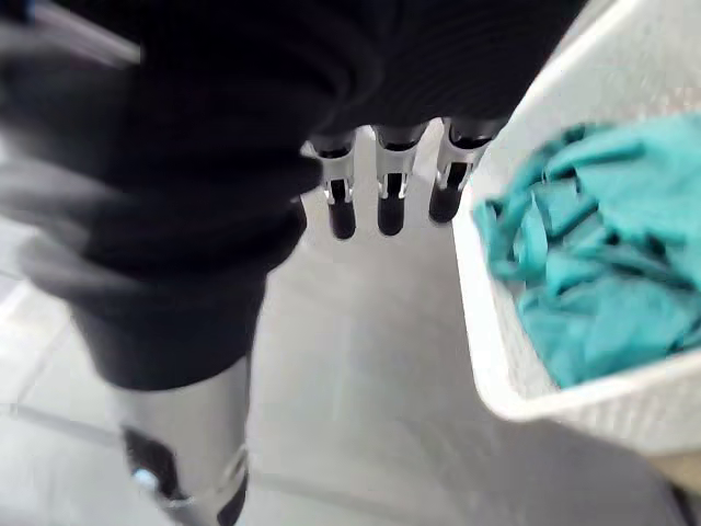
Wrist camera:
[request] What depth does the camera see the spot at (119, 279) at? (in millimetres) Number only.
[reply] 59
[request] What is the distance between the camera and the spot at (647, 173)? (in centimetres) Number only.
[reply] 25
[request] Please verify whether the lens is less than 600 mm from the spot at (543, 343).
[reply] yep
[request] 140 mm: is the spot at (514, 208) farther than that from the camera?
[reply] yep
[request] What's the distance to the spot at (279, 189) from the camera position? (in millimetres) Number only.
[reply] 64
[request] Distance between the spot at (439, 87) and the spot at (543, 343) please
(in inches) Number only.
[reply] 10
